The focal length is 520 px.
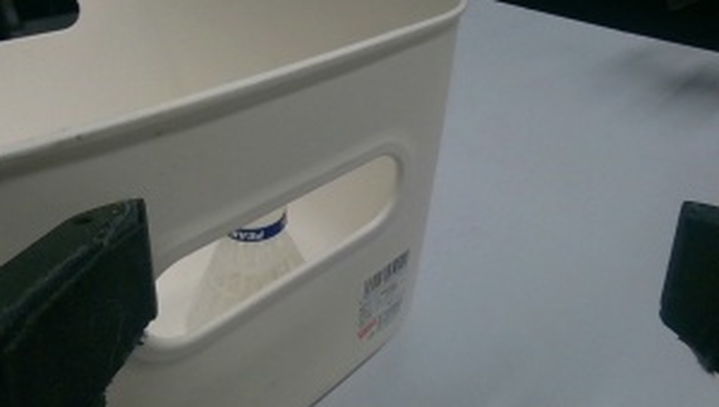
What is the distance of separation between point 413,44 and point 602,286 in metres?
0.20

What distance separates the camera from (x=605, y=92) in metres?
0.48

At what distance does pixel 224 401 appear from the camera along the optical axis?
0.16 metres

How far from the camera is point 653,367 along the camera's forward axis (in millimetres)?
235

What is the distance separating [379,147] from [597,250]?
0.20m

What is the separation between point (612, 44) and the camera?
23.19 inches

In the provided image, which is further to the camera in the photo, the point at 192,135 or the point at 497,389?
the point at 497,389

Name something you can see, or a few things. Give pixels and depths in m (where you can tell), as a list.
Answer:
- bin [212,113]: 0.099 m
- white shuttlecock [243,262]

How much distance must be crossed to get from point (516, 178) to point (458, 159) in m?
0.04

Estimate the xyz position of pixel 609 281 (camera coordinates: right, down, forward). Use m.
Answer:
(0.134, 0.042, 0.278)

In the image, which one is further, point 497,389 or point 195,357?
point 497,389

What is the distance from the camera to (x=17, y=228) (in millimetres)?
85

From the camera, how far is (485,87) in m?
0.49

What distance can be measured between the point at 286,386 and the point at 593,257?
0.641 feet

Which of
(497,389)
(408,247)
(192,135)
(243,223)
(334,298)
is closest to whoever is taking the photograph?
(192,135)

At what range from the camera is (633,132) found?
418 millimetres

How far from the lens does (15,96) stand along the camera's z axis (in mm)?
301

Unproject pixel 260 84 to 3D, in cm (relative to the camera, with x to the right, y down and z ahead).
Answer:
(-2.0, -2.4, 10.4)
